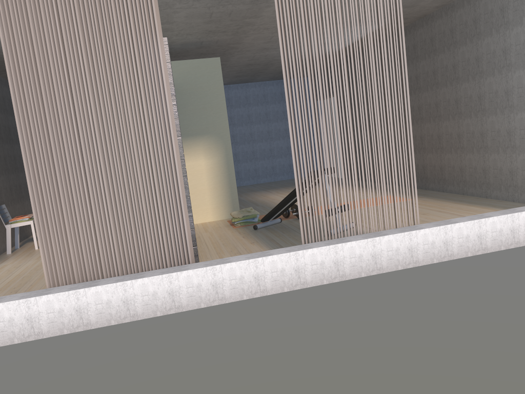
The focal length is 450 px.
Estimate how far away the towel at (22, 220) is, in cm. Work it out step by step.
Opposite edges: (9, 221), (33, 217)
Actual size ≈ 36.3 cm
Apparent size = √((33 − 9)² + (221 − 217)²) = 24 px
Depth = focal length × actual size / apparent size = 450 × 36.3 / 24 = 680.6 cm
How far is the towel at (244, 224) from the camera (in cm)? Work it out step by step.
Opposite edges: (231, 224), (261, 222)
Actual size ≈ 44.6 cm
Apparent size = √((261 − 231)² + (224 − 222)²) = 30 px
Depth = focal length × actual size / apparent size = 450 × 44.6 / 30 = 669.0 cm
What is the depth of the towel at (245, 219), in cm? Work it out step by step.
Opposite edges: (231, 220), (258, 218)
Actual size ≈ 39.2 cm
Apparent size = √((258 − 231)² + (220 − 218)²) = 27 px
Depth = focal length × actual size / apparent size = 450 × 39.2 / 27 = 653.3 cm
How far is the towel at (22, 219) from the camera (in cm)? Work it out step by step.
Opposite edges: (9, 221), (33, 217)
Actual size ≈ 36.2 cm
Apparent size = √((33 − 9)² + (221 − 217)²) = 24 px
Depth = focal length × actual size / apparent size = 450 × 36.2 / 24 = 678.8 cm
